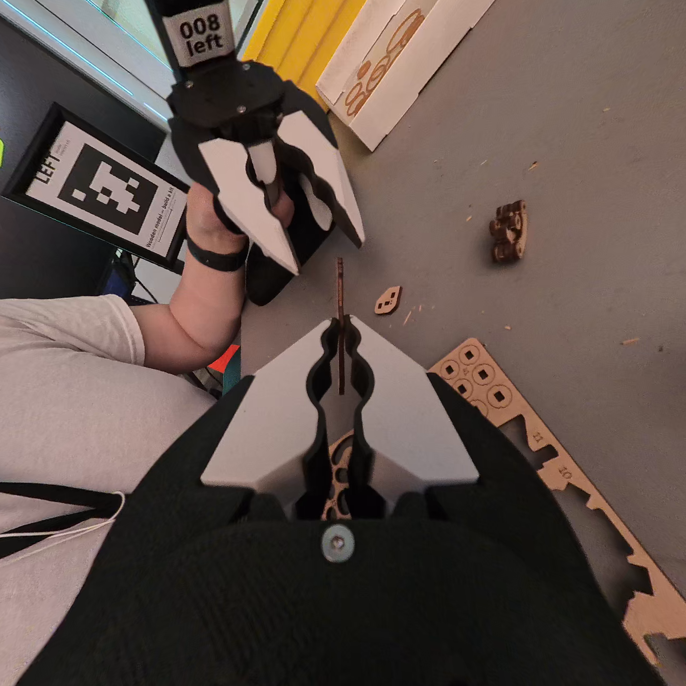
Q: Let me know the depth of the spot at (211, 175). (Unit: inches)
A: 6.7
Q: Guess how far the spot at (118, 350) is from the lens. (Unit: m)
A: 0.355
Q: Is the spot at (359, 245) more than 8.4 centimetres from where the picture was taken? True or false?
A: true
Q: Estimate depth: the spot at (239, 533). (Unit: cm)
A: 5.2
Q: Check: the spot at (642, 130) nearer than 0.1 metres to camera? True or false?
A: false
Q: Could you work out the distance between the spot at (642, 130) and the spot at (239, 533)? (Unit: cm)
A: 20.6
